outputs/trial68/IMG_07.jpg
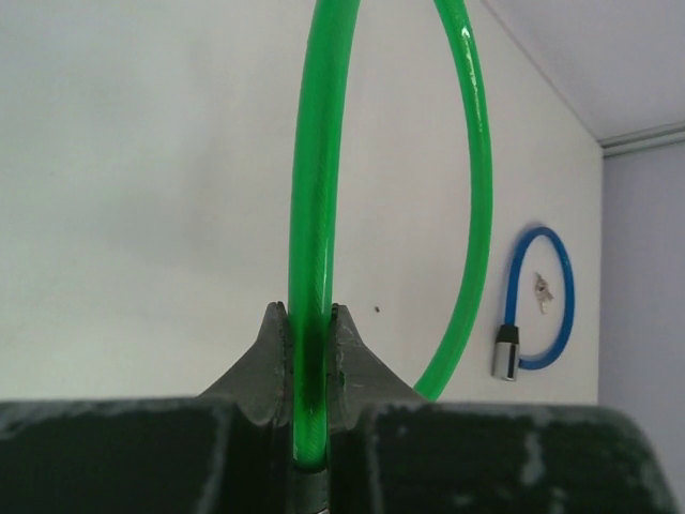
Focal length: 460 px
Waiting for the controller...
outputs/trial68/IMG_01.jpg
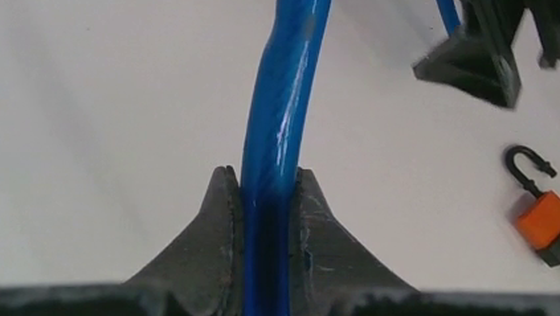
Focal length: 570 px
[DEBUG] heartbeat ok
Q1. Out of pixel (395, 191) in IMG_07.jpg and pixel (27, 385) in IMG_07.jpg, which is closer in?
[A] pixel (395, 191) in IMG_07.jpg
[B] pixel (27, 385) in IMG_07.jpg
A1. [B] pixel (27, 385) in IMG_07.jpg

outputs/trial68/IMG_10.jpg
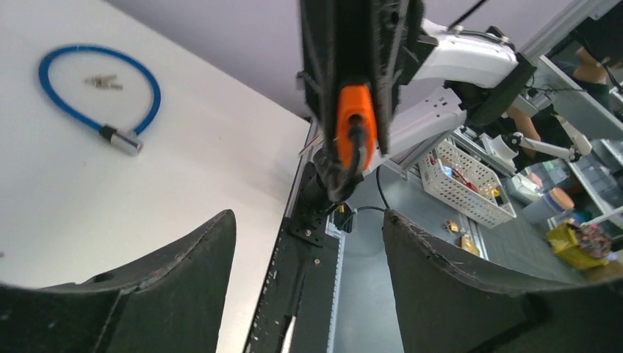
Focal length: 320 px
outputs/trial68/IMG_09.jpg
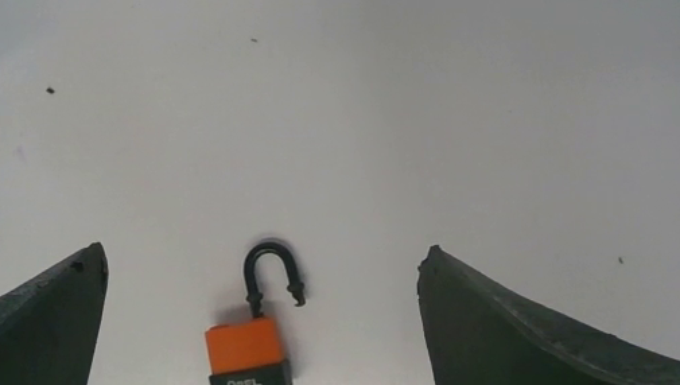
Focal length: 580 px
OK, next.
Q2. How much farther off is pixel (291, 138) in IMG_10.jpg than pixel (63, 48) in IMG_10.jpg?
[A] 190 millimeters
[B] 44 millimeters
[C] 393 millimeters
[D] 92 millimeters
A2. [A] 190 millimeters

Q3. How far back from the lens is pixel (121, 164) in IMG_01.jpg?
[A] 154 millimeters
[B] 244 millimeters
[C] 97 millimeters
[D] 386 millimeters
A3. [D] 386 millimeters

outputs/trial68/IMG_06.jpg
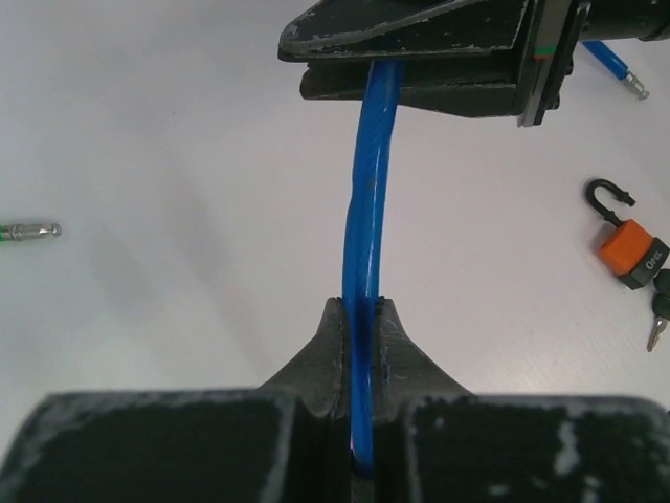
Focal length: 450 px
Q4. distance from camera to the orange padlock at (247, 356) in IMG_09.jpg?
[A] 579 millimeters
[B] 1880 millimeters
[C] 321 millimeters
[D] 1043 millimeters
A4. [C] 321 millimeters

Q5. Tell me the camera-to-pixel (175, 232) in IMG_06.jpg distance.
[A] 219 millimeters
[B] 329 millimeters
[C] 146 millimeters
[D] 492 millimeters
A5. [B] 329 millimeters

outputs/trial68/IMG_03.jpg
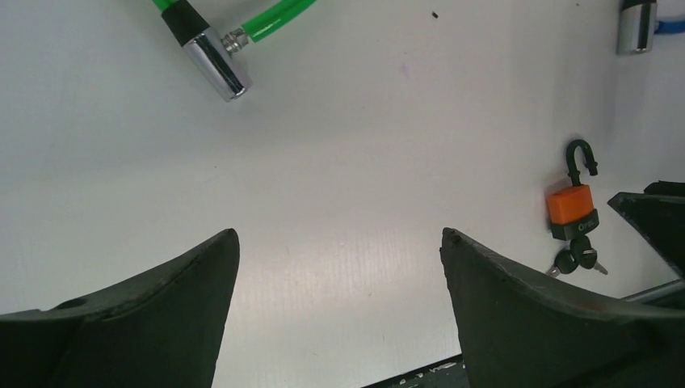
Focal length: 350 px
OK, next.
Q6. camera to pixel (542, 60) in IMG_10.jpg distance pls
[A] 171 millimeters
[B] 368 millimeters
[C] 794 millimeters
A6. [C] 794 millimeters

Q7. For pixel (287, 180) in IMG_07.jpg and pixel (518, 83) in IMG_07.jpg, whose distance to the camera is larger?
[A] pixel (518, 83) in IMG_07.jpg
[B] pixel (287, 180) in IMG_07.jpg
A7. [A] pixel (518, 83) in IMG_07.jpg

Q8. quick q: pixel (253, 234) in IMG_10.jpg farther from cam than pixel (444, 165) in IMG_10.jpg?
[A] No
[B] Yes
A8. [A] No

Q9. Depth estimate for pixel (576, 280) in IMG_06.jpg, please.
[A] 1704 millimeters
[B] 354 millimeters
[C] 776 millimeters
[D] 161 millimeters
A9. [B] 354 millimeters

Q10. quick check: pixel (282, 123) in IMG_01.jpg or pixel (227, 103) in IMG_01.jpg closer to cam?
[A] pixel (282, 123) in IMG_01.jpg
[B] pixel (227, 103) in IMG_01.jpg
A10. [A] pixel (282, 123) in IMG_01.jpg

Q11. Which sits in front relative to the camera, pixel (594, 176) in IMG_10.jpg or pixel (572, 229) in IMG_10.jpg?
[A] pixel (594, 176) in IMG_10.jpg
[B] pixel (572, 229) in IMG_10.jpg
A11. [B] pixel (572, 229) in IMG_10.jpg

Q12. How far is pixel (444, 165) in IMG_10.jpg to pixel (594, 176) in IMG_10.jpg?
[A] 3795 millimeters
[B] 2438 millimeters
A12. [A] 3795 millimeters

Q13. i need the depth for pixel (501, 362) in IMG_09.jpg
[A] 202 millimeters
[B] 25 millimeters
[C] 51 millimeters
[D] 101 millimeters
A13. [D] 101 millimeters

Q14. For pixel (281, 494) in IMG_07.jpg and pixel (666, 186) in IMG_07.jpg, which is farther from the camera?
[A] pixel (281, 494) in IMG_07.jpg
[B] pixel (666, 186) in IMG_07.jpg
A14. [B] pixel (666, 186) in IMG_07.jpg

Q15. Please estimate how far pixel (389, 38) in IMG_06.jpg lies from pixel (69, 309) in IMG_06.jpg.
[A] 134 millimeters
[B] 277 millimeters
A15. [B] 277 millimeters

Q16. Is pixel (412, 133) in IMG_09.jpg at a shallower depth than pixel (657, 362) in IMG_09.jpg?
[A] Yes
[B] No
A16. [B] No

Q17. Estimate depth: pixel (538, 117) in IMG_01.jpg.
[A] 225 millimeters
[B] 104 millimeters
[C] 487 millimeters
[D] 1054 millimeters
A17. [C] 487 millimeters

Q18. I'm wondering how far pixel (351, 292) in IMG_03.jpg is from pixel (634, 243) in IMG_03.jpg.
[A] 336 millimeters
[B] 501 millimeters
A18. [A] 336 millimeters

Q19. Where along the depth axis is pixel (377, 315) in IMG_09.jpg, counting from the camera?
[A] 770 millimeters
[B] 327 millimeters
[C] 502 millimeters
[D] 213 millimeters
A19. [B] 327 millimeters

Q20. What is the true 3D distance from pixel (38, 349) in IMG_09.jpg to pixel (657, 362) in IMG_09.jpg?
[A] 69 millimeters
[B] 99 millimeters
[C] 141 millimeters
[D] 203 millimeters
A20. [B] 99 millimeters

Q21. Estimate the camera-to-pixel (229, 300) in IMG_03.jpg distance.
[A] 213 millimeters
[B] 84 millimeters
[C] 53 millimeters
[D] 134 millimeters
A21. [D] 134 millimeters

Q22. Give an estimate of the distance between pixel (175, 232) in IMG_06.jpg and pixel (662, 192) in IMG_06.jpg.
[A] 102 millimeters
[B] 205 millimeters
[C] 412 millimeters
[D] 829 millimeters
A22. [C] 412 millimeters

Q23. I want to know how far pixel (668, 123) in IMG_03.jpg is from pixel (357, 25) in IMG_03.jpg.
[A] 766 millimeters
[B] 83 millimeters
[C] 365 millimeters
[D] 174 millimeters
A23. [C] 365 millimeters

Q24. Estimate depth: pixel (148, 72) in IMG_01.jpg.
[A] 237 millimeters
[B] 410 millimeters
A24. [B] 410 millimeters

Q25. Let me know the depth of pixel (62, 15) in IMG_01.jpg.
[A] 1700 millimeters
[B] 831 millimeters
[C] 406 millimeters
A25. [C] 406 millimeters

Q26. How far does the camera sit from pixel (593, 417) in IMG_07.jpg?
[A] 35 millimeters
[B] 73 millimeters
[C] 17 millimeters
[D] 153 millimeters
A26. [A] 35 millimeters

